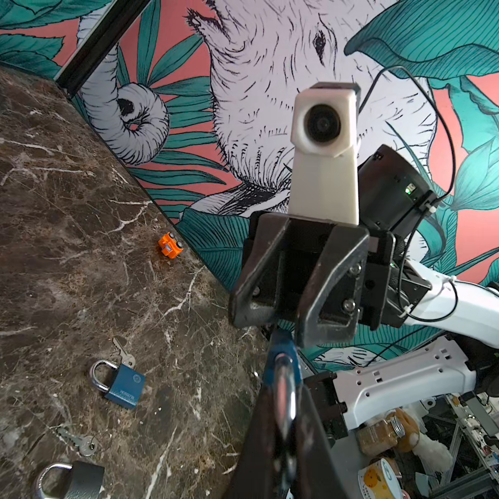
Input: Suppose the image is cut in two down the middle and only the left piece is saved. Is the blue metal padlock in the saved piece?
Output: Yes
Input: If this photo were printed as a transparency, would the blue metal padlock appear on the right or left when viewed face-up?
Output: Left
